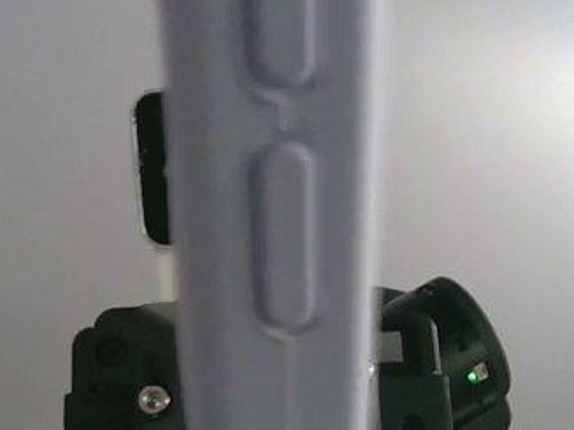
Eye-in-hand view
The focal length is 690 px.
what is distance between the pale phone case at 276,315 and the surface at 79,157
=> approximately 24 in
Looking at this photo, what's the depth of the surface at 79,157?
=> approximately 25 in
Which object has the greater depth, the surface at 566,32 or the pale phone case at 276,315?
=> the surface at 566,32
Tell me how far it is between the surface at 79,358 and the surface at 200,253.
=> approximately 6 in
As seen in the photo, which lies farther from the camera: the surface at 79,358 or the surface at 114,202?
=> the surface at 114,202
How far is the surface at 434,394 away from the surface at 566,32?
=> approximately 21 in
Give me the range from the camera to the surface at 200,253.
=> approximately 2 in
